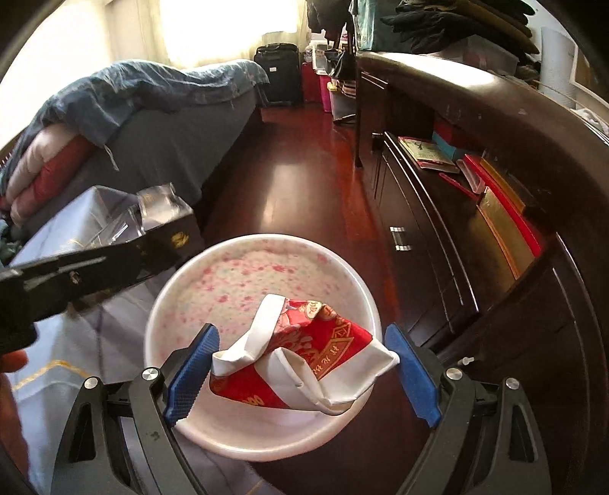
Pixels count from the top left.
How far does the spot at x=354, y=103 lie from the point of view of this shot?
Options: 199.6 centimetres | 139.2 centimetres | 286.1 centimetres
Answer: 139.2 centimetres
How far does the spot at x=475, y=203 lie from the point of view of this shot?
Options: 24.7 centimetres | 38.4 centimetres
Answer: 38.4 centimetres
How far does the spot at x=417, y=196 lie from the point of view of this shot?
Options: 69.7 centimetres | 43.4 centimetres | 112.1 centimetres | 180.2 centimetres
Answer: 43.4 centimetres
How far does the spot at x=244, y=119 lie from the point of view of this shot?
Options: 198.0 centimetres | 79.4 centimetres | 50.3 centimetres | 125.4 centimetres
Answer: 125.4 centimetres
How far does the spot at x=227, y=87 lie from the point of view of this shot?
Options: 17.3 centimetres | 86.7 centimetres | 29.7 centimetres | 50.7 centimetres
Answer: 86.7 centimetres
